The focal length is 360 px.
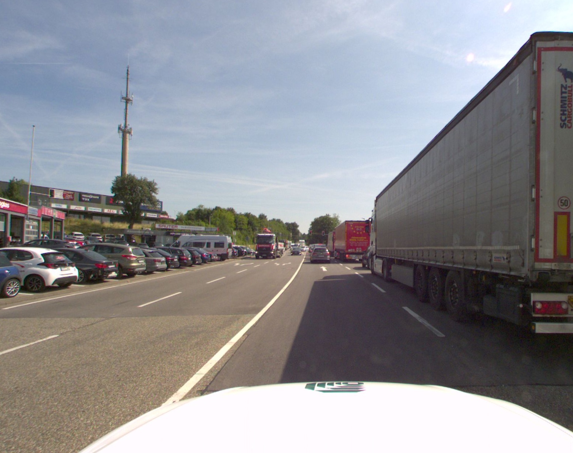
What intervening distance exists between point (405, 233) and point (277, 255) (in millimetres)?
36860

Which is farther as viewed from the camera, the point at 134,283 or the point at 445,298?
the point at 134,283

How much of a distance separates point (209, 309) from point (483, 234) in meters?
6.75

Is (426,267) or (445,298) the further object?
(426,267)

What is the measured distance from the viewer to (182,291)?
1338cm

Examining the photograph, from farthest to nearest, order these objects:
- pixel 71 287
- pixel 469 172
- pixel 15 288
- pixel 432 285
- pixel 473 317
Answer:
pixel 71 287
pixel 15 288
pixel 432 285
pixel 473 317
pixel 469 172

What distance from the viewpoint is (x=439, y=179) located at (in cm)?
769

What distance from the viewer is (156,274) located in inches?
902

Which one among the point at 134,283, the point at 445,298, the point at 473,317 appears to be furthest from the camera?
the point at 134,283

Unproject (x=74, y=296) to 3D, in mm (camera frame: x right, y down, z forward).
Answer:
(-6927, 2340, 12835)

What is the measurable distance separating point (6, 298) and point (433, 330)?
519 inches

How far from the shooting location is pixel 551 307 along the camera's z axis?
13.4ft

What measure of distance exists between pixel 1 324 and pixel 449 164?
10.2 m

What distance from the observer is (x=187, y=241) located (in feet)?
130

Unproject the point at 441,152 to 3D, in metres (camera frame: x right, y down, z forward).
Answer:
(3.40, -1.59, 7.55)

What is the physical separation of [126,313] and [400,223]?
27.4ft

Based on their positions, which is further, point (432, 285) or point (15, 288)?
point (15, 288)

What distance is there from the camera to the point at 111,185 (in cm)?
8374

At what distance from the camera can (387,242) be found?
13943 millimetres

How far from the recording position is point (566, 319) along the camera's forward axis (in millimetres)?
5091

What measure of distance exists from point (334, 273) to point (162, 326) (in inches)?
553

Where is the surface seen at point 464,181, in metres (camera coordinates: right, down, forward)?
(3.25, -0.81, 6.19)

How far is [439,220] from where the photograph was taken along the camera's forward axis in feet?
25.0
